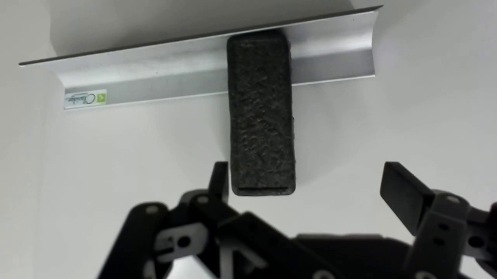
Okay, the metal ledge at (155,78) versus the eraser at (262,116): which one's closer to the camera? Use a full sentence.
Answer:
When the metal ledge at (155,78) and the eraser at (262,116) are compared by distance to the camera, the closer is the eraser.
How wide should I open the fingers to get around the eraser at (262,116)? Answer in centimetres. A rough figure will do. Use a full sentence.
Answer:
To grasp the eraser at (262,116), the gripper must open about 5 cm.
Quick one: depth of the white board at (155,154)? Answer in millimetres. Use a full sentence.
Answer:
The z-distance from the camera to the white board at (155,154) is 283 mm.
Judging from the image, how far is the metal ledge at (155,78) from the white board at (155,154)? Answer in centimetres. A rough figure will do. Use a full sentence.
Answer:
As the crow flies, the metal ledge at (155,78) to the white board at (155,154) is 8 cm.
